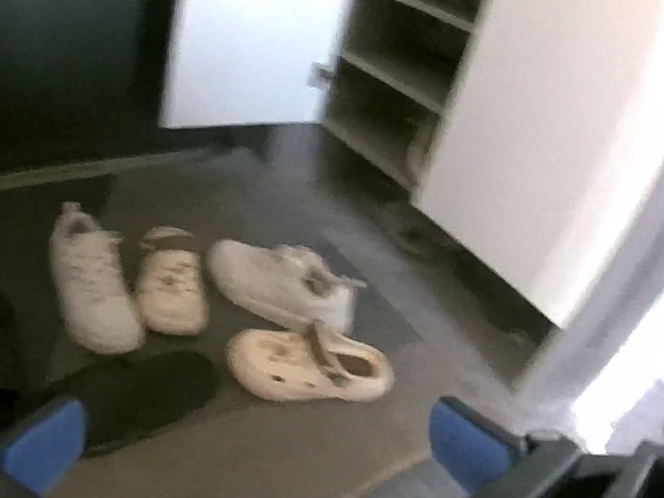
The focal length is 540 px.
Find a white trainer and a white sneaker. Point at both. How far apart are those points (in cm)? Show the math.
White trainer: pixel (287, 285), depth ≈ 88.6 cm
White sneaker: pixel (98, 308), depth ≈ 78.8 cm
Gap in the image plane ≈ 29.1 cm
Depth gap = 88.6 - 78.8 = 9.8 cm
Total distance = √(gap in the image plane² + depth gap²) = √(29.1² + 9.8²) = 30.7 cm
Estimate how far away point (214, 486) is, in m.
0.672
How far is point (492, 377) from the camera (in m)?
0.938
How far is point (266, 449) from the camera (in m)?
0.732
